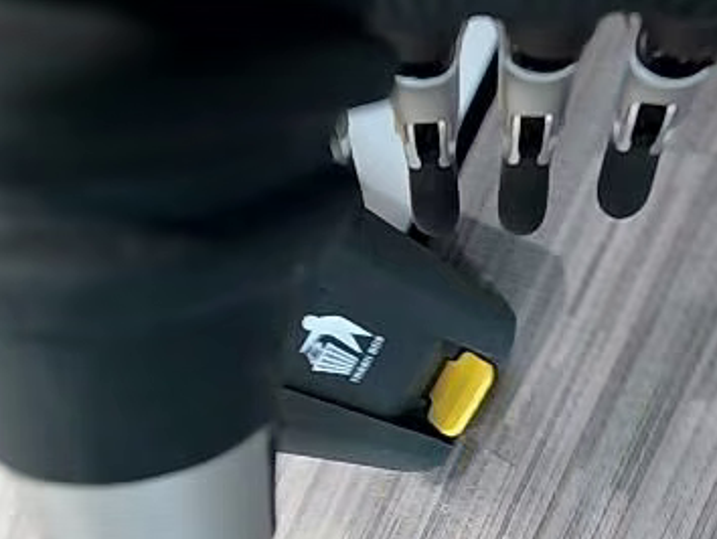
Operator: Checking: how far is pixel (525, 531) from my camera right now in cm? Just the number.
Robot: 70.4
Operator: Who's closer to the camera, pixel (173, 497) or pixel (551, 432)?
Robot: pixel (173, 497)
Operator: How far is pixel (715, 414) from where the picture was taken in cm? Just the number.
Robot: 62.0
